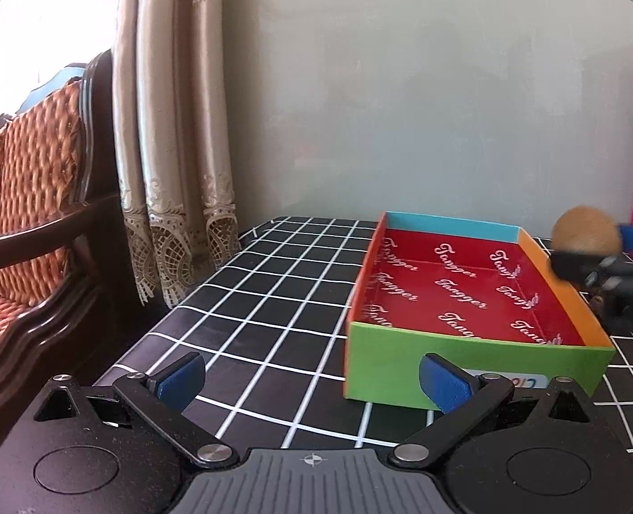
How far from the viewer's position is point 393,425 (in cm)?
17.3

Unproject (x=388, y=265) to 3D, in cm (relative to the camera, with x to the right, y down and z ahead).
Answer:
(8.1, 0.9, 37.3)

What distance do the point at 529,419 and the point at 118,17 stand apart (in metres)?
0.69

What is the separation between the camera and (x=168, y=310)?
580 millimetres

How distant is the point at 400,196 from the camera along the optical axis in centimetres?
56.2

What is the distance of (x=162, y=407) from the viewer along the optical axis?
2.87 inches

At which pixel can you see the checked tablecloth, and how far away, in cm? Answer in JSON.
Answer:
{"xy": [269, 316], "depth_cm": 28.5}

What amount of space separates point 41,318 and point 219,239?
1.241ft

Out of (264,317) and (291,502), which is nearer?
(291,502)

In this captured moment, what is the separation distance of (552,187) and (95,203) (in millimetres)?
817

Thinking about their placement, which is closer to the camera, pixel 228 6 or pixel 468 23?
pixel 468 23

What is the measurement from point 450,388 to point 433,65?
1.746 ft

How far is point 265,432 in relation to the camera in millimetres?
170

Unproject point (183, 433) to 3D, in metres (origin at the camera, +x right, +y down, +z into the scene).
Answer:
(-0.030, 0.039, 0.063)

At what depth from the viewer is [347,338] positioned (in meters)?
0.17

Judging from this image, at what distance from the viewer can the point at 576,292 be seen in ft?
0.63

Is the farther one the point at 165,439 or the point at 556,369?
the point at 556,369

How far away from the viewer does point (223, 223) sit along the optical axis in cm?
58.2
